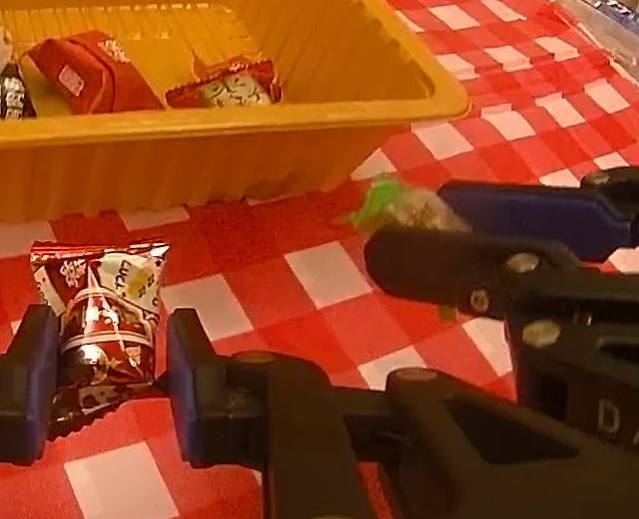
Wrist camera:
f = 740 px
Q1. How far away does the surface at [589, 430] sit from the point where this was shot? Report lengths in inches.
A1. 4.9 in, roughly.

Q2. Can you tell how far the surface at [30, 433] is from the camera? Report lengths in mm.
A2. About 96 mm.

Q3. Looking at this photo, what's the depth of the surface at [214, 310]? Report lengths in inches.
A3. Looks like 10.7 in.

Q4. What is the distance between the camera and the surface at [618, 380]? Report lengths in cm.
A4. 11.6 cm, roughly.

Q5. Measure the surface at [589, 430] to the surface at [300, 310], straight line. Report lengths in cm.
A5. About 16.9 cm apart.

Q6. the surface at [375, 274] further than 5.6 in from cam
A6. yes

